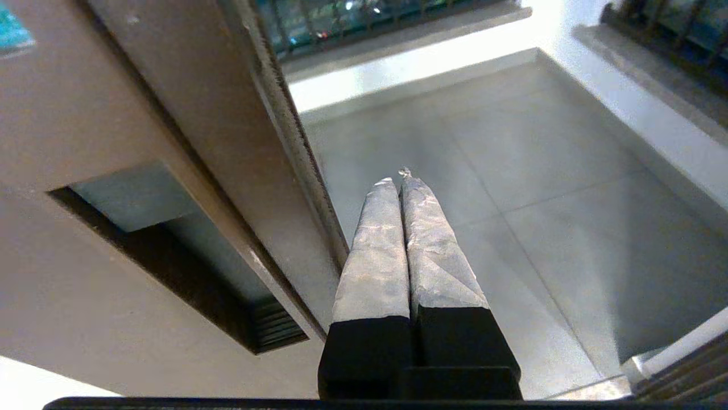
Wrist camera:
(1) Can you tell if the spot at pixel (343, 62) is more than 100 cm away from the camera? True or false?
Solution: True
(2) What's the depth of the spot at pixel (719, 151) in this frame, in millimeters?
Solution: 1111 mm
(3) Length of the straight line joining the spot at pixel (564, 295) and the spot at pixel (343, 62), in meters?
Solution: 1.271 m
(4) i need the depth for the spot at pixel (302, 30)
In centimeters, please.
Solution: 164.2 cm
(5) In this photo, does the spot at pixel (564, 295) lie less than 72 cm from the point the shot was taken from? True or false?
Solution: False
